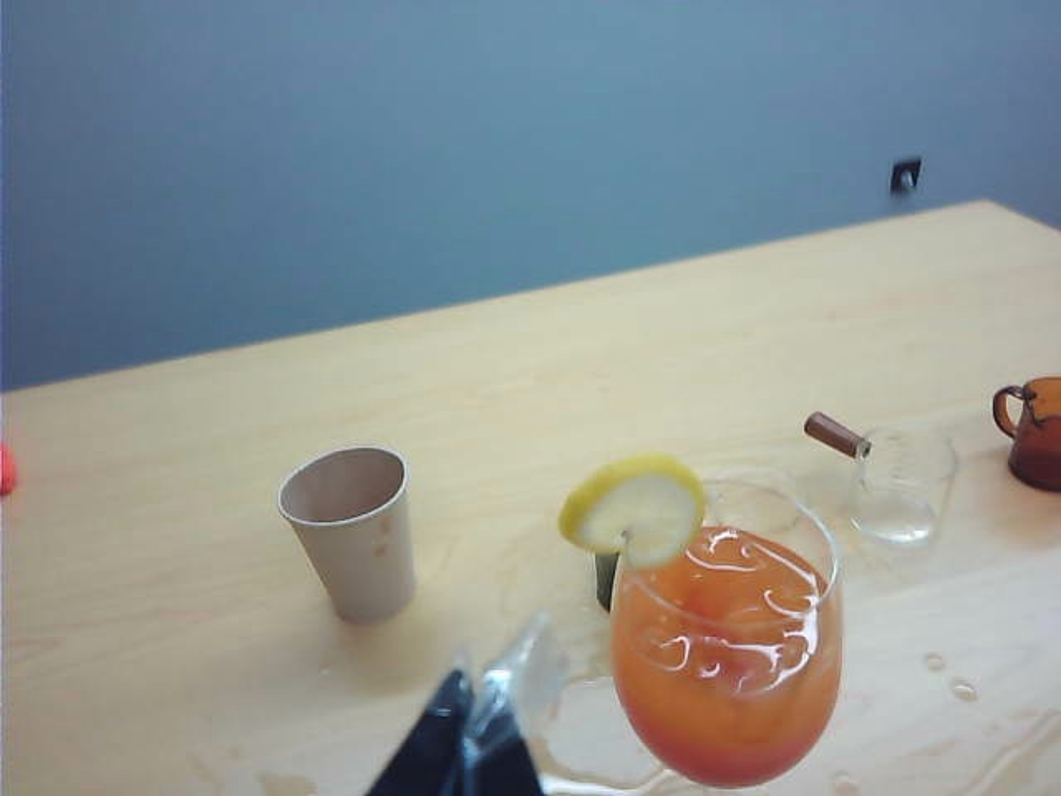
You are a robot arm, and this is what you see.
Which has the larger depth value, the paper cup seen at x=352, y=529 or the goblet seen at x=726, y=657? the paper cup
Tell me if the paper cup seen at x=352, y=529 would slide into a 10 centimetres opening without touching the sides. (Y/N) Y
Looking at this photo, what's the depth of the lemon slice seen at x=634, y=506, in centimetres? 24.6 centimetres
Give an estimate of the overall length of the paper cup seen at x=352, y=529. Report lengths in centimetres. 10.9 centimetres
